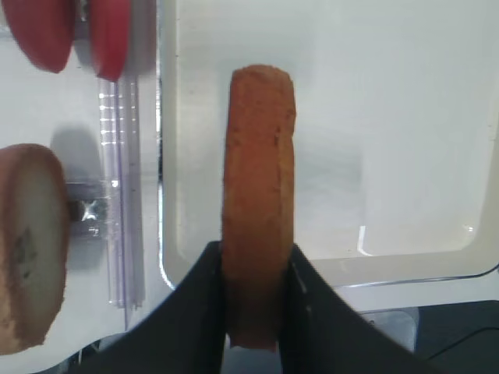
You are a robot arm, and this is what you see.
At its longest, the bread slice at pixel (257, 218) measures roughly 7.3 cm.
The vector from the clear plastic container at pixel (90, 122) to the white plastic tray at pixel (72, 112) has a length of 1.1 cm.
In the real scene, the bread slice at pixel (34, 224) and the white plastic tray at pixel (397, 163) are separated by 22.5 cm, point to point.
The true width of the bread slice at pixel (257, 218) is 1.7 cm.
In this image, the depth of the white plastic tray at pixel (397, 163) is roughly 27.1 cm.
